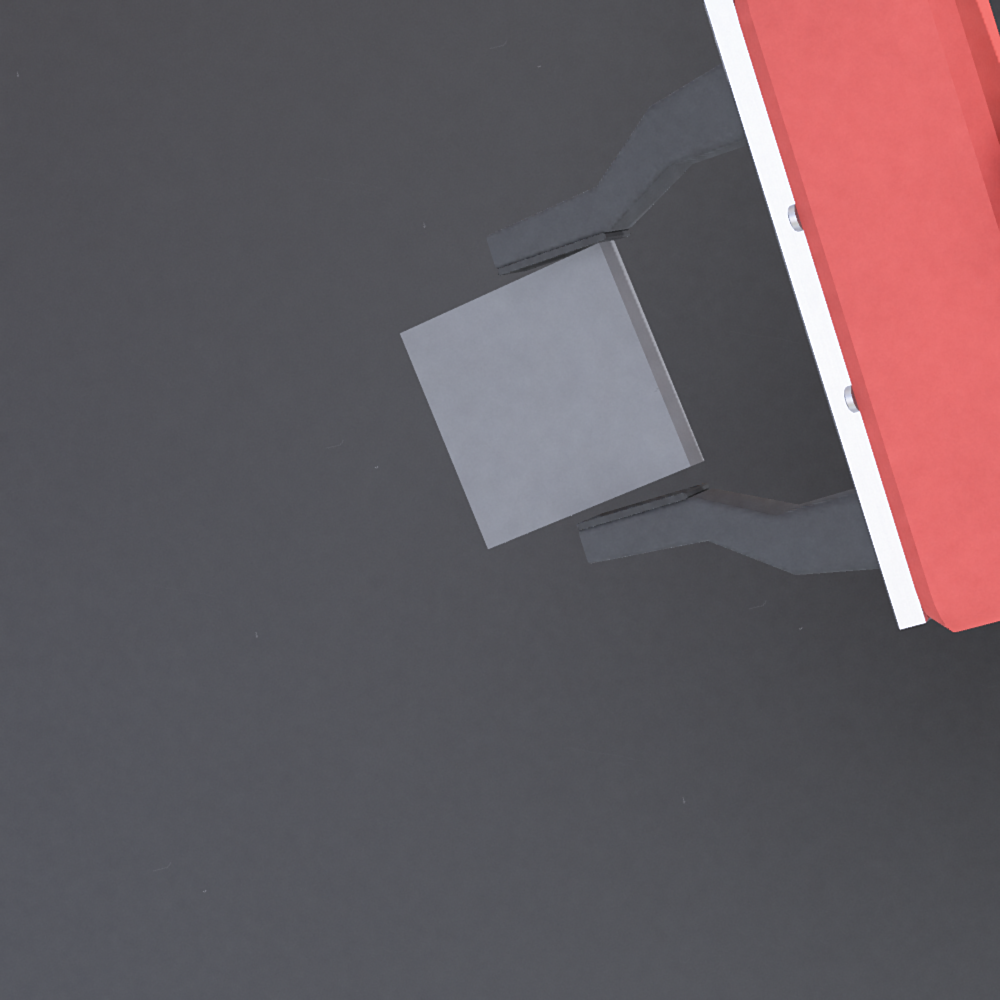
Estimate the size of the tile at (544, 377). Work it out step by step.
Real size ≈ 4.5 cm
Edge pixels: (506, 285), (596, 504)
Apparent size = sqrt((596 - 506)^2 + (504 - 285)^2) = 237 px
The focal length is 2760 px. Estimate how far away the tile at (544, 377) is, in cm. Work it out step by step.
Distance = focal length * real size / apparent size = 2760 * 4.5 / 237 = 52.4 cm
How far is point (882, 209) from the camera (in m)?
0.48
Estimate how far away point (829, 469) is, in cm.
150.6
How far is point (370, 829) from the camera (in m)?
1.47
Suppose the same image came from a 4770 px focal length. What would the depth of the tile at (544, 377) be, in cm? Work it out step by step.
Distance = focal length * real size / apparent size = 4770 * 4.5 / 237 = 90.6 cm
